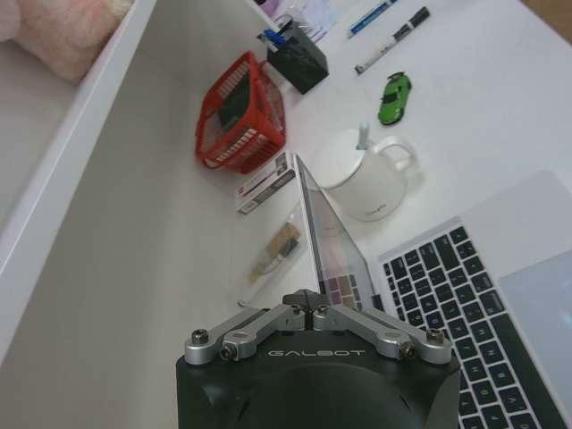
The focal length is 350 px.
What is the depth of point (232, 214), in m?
0.731
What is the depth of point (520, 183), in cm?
36.1
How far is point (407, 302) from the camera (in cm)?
38.2
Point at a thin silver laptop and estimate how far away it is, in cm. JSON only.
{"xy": [465, 295], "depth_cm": 34.5}
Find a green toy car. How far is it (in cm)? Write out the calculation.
Location: (395, 96)
Edge pixels: (383, 96), (406, 102)
Size in the image = sqrt((406 - 383)**2 + (102 - 96)**2) = 24 px
True size ~ 3.7 cm
Depth = focal length * true size / size in the image = 350 * 3.7 / 24 = 54.0 cm
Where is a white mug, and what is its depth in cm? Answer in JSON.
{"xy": [365, 183], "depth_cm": 41.5}
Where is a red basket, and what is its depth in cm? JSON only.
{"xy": [241, 125], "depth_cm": 63.8}
